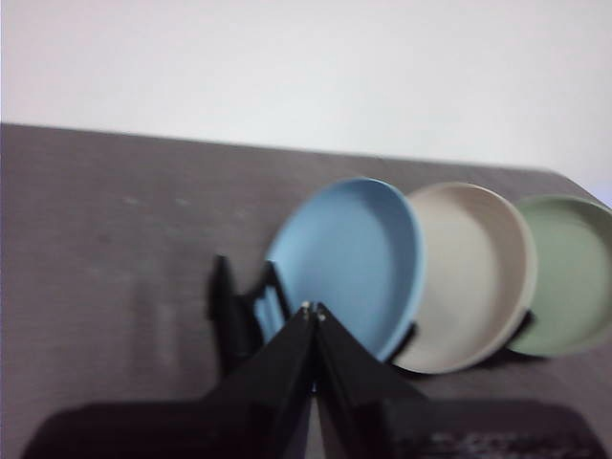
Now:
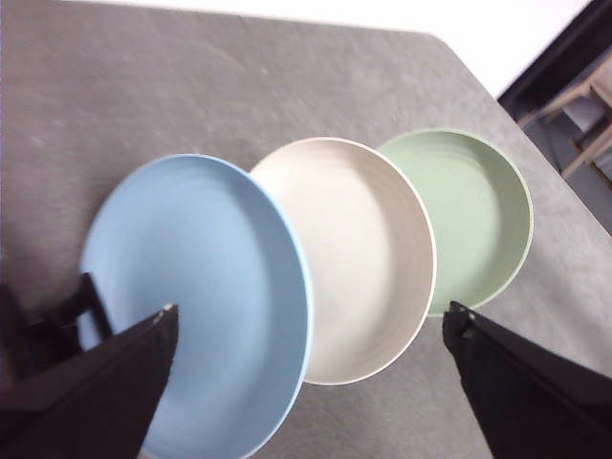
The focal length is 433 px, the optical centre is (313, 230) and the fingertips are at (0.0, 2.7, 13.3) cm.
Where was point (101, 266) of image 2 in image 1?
[283, 258]
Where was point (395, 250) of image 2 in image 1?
[506, 269]
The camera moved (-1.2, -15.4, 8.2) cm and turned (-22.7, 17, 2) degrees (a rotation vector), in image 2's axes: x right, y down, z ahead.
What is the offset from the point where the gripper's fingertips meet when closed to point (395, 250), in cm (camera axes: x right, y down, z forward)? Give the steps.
Match in image 1: (506, 269)
Lens distortion: small
Without the rotation = (506, 269) rotated by (22.7, -17, -2) degrees = (368, 91)
Parallax in y = 91 - 250 = -159 px
Pixels from centre = 91 - 230 = -139 px
Depth = (focal length * move down - pixels from centre * move ahead) / parallax = (433 * (-15.4) - (-139) * 8.2) / (-159) = (-6668.2 - (-1139.8)) / (-159) = -5528.4 / (-159) = 34.8 cm
Right of the camera = (x - centre x) * depth / focal length = (395 - 313) * 34.8 / 433 = 6.6 cm
Down from the camera = (y - centre y) * depth / focal length = (250 - 230) * 34.8 / 433 = 1.6 cm
From the fingertips = (right, down, depth) - fingertips = (6.6, 1.6, 34.8) - (0.0, 2.7, 13.3) = (6.6, -1.1, 21.5) cm
Would the fingertips close on that exact spot? no
